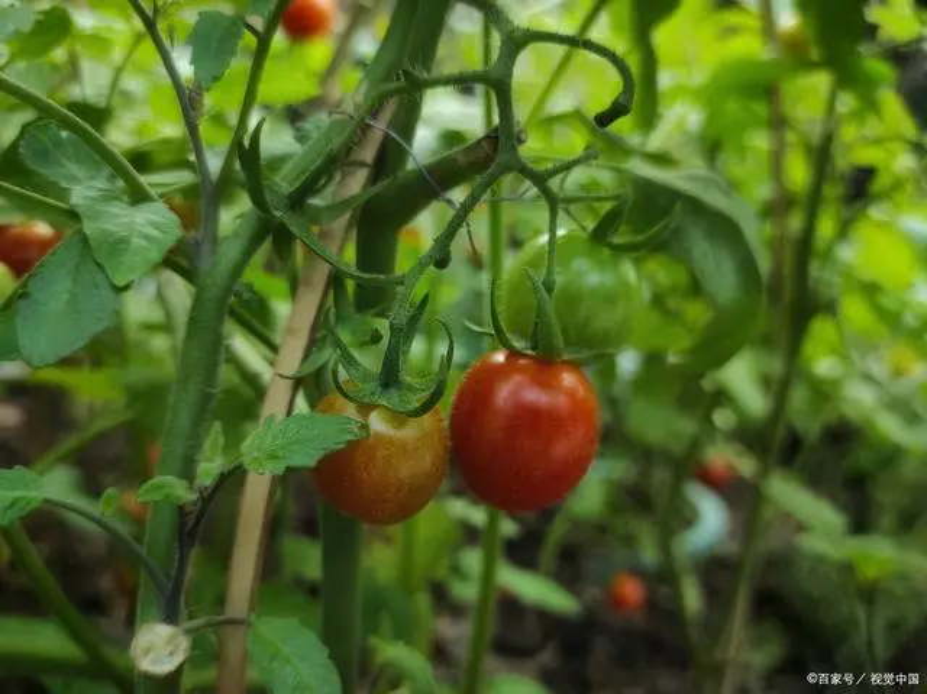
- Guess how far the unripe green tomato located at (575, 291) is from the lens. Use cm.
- The depth is 33.4 centimetres.
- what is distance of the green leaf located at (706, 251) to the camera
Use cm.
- The depth is 35.9 centimetres.
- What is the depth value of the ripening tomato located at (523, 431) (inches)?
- Around 12.5 inches.
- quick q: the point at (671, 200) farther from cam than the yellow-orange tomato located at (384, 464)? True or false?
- True.
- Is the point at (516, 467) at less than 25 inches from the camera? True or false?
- True.
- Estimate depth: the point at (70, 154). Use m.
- Around 0.312 metres.
